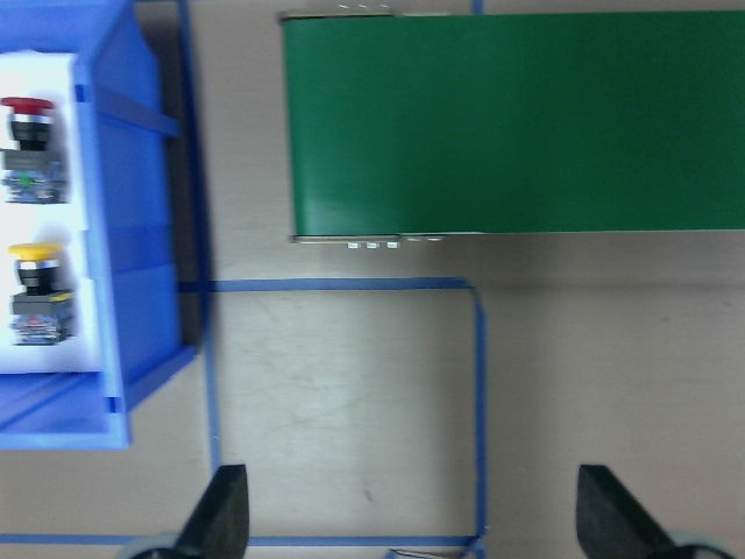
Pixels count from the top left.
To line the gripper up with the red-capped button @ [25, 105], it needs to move 27.1 cm left.
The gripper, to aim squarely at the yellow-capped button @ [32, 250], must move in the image up.
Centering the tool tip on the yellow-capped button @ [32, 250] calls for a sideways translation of 27.6 cm left.
